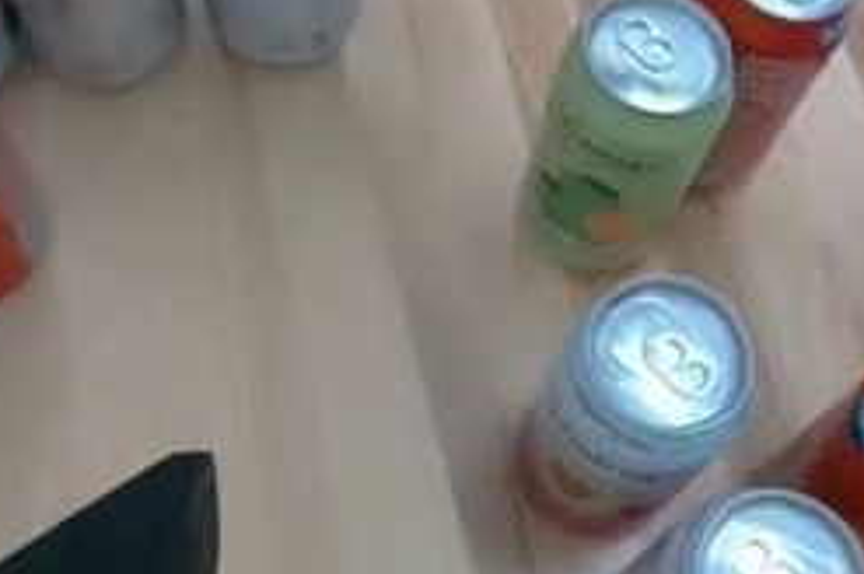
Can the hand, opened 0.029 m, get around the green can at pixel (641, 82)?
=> Nope.
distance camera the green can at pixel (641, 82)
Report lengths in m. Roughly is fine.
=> 0.40 m.
